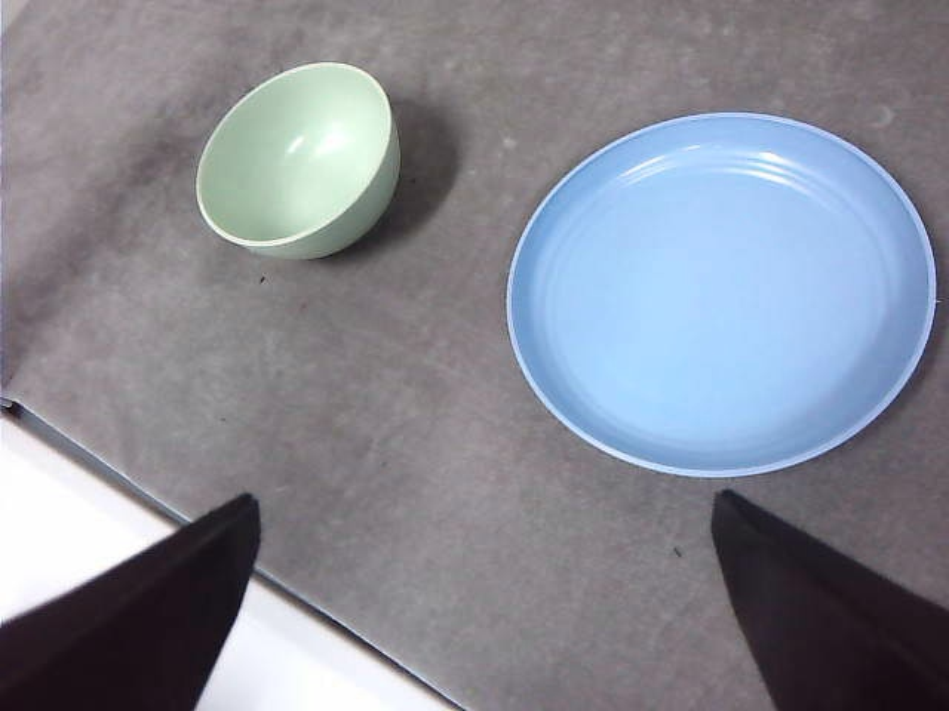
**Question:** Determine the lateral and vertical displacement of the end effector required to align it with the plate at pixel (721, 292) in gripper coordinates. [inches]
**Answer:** The in-plane displacement from the gripper axis to the plate at pixel (721, 292) amounts to 4.8 in right and 1.0 in down.

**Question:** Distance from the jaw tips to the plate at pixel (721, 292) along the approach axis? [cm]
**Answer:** The remaining forward travel before the fingers are even with the plate at pixel (721, 292) is 23.2 cm.

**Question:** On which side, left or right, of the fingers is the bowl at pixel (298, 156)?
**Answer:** In the photo, the bowl at pixel (298, 156) is found to the left of the gripper.

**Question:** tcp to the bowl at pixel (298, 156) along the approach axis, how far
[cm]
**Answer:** The forward distance from the fingertips along the gripper's pointing direction to the bowl at pixel (298, 156) is 38.3 cm.

